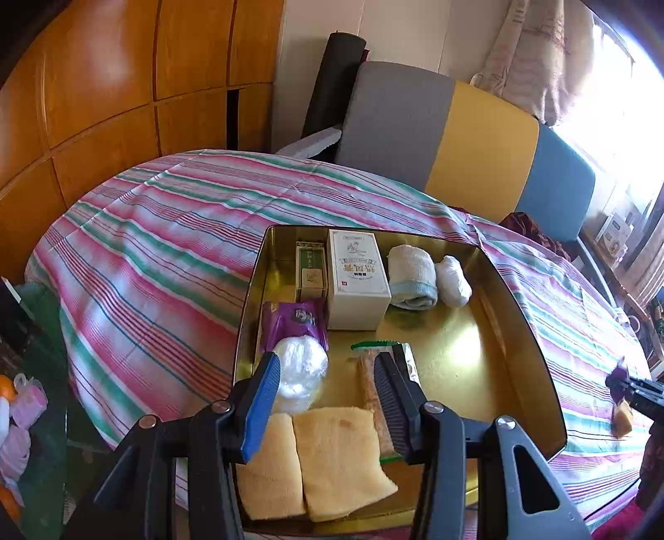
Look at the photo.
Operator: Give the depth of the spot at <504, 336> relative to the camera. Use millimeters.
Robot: 240 mm.
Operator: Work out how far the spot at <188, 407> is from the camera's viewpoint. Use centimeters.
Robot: 17 cm.
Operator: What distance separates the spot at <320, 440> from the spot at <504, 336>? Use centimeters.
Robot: 24 cm.
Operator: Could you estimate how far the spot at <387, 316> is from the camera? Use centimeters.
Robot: 26 cm.
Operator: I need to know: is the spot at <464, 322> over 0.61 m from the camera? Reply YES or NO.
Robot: NO.
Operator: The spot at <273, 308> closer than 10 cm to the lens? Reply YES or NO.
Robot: NO.
